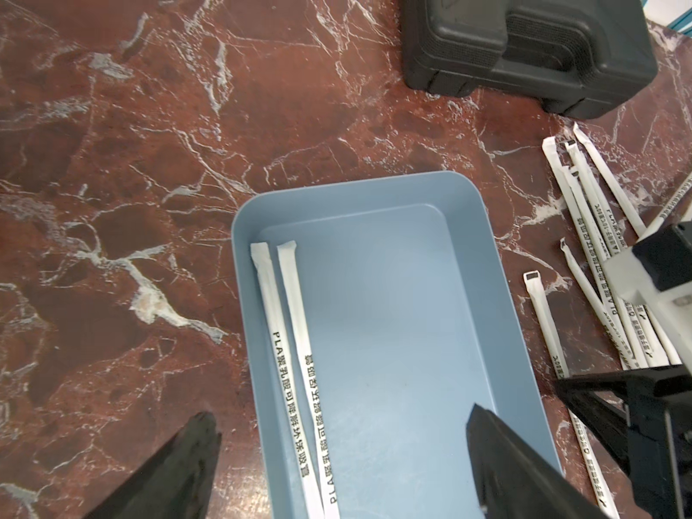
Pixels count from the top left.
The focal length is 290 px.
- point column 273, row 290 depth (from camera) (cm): 21
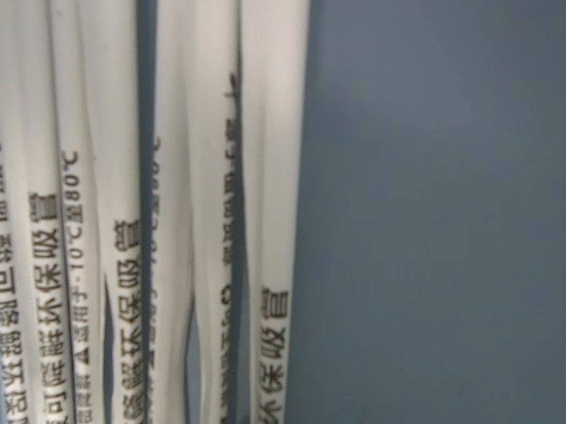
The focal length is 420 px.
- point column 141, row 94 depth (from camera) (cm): 9
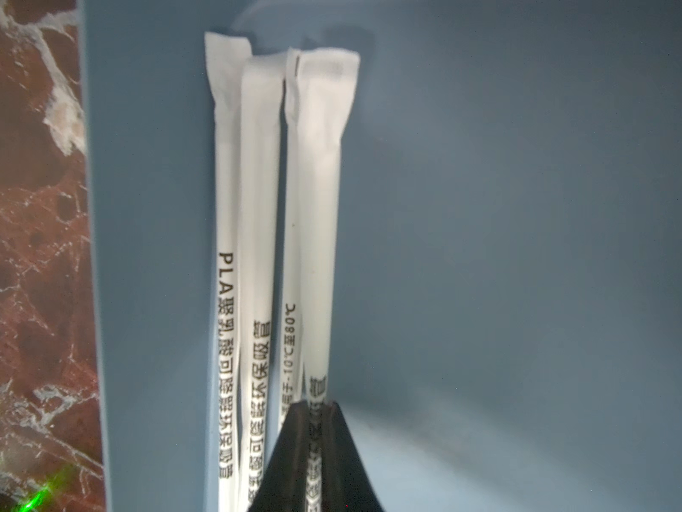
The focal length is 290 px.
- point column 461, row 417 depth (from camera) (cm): 10
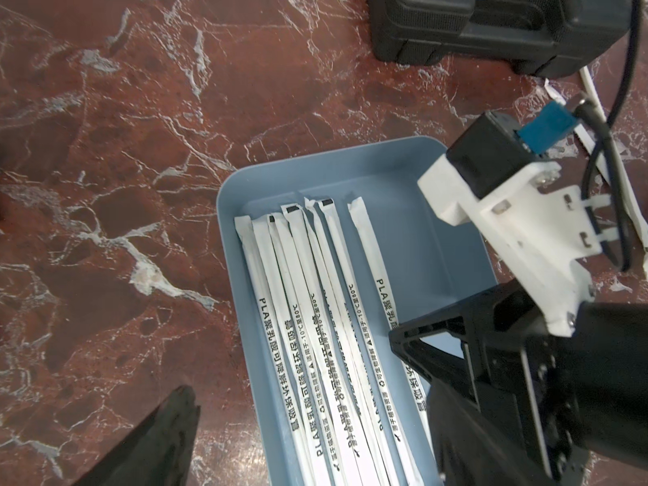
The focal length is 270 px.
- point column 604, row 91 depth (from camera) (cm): 32
